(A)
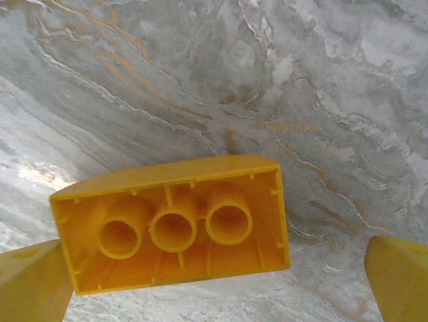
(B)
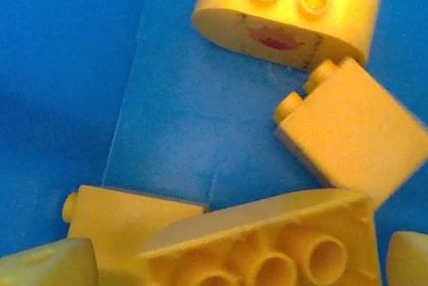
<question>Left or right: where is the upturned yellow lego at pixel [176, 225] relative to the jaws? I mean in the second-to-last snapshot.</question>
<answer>Left</answer>
